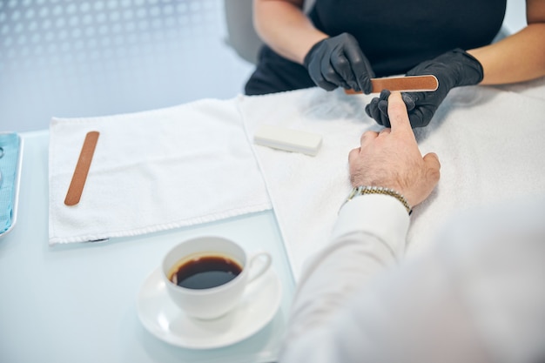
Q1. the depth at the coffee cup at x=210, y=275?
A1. ~1000 mm.

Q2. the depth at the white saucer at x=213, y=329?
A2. ~1000 mm.

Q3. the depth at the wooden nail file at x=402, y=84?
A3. ~1239 mm.

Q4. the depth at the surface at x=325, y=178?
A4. ~1175 mm.

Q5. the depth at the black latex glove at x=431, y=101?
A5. ~1254 mm.

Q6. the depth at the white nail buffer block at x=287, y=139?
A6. ~1229 mm.

